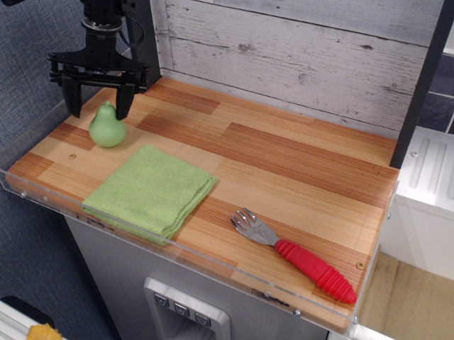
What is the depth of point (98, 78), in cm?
46.1
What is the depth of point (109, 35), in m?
0.424
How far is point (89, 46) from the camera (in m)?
0.428
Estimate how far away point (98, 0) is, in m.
0.401
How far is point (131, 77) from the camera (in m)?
0.466
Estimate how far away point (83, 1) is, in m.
0.416
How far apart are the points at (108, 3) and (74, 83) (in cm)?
9.4
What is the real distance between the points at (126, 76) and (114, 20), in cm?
6.5
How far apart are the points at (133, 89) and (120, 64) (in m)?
0.030
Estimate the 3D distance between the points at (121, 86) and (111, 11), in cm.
8.1
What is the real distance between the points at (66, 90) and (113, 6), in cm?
10.5
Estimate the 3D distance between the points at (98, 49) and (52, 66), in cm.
5.4
